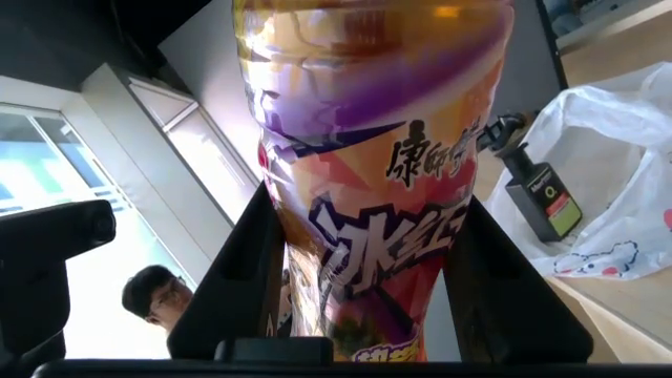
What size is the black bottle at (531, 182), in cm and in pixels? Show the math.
Real span ~ 13.8 cm
Edges: (509, 150), (566, 233)
Span in pixels = sqrt((566 - 509)**2 + (233 - 150)**2) = 101 px
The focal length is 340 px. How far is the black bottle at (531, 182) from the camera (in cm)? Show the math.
Depth = focal length * real span / span in pixels = 340 * 13.8 / 101 = 46.5 cm
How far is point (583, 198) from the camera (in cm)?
50.8
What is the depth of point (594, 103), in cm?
47.8
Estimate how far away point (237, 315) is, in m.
0.071
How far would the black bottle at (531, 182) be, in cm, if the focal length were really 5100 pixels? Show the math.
Depth = focal length * real span / span in pixels = 5100 * 13.8 / 101 = 696.8 cm
